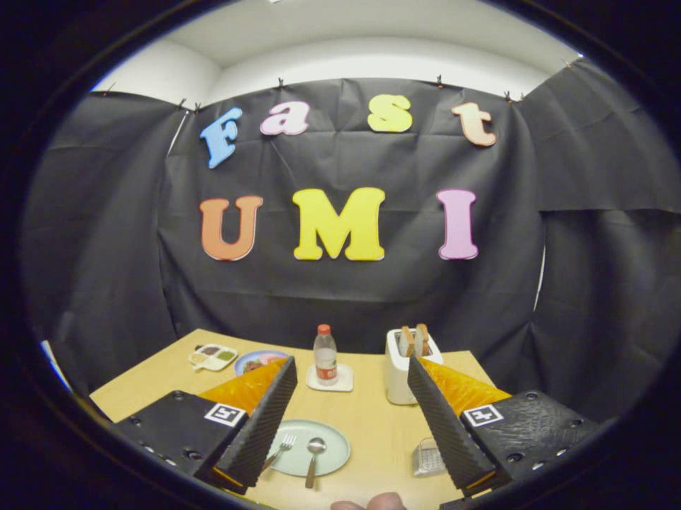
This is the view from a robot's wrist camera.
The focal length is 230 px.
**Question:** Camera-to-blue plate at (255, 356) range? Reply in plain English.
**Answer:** About 26.0 inches.

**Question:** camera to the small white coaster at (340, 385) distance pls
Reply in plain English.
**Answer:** It's roughly 21.7 inches from the lens.

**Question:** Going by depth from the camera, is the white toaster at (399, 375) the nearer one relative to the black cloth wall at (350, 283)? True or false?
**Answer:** true

